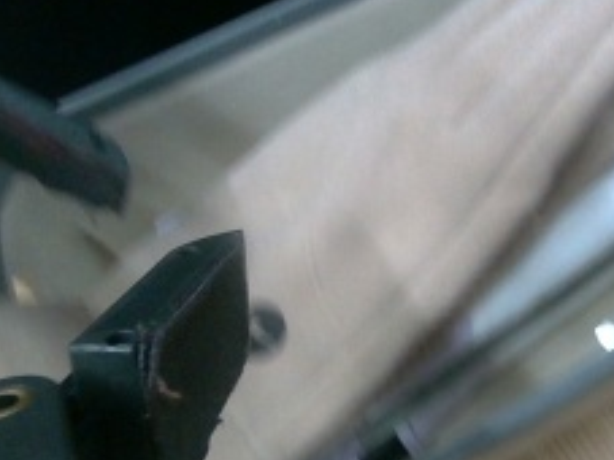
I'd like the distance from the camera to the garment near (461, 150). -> Around 0.17 metres
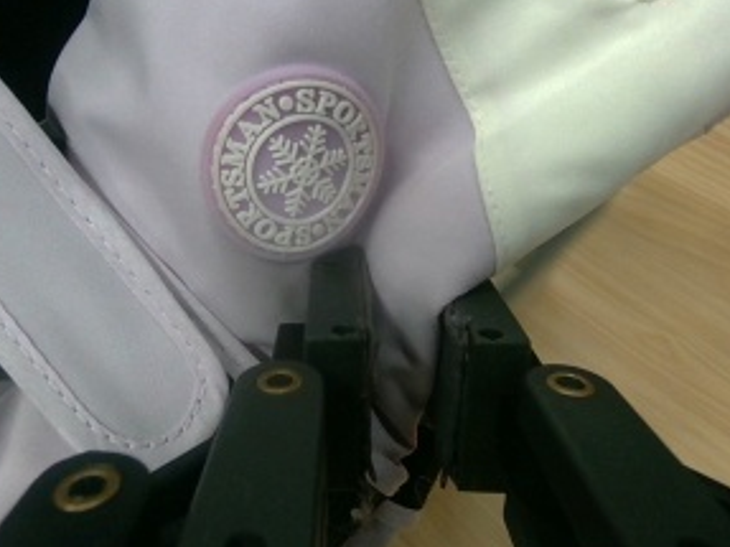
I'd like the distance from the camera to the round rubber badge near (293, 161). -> Around 0.08 metres
